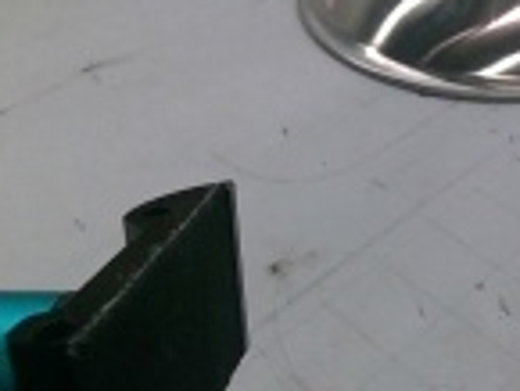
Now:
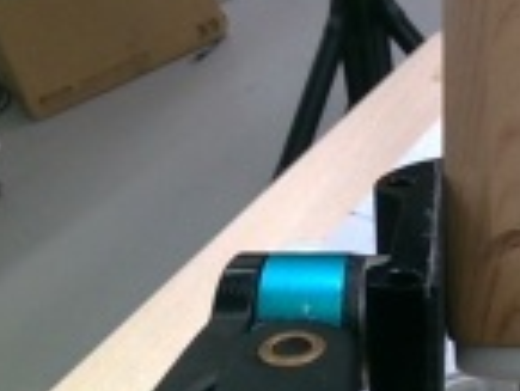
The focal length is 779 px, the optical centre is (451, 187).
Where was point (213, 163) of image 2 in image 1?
out of view
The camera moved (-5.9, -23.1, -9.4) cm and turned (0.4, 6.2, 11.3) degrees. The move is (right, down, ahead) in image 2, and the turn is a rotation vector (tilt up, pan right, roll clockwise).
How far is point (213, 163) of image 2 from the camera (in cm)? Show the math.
Match in image 1: out of view, so can't triangulate
Depth ≈ 161.4 cm
